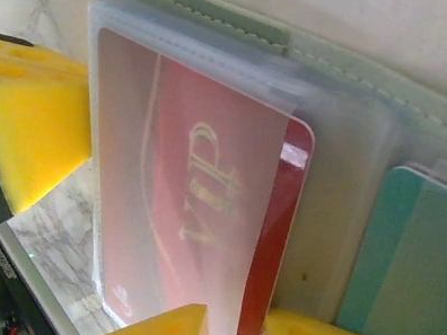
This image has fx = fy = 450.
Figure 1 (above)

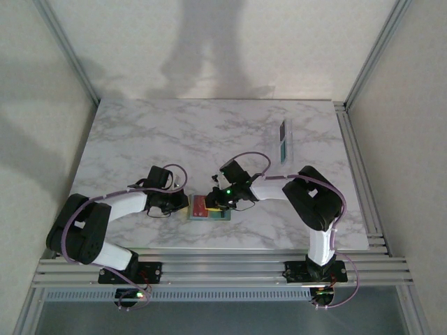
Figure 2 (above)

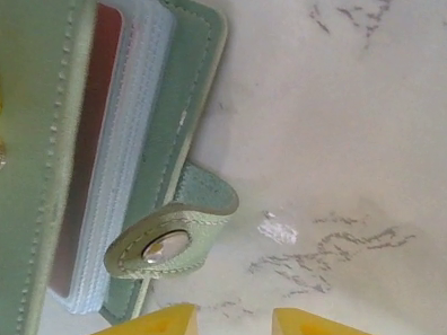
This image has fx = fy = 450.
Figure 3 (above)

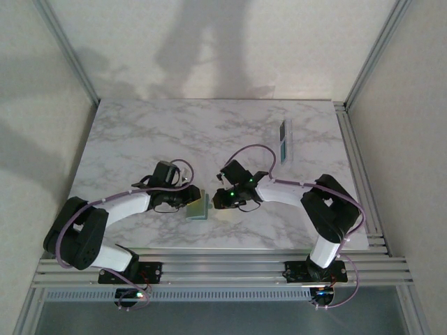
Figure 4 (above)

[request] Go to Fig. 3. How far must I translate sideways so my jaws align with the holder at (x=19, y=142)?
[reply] left by 0.05 meters
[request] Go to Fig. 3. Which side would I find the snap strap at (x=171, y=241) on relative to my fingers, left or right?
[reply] left
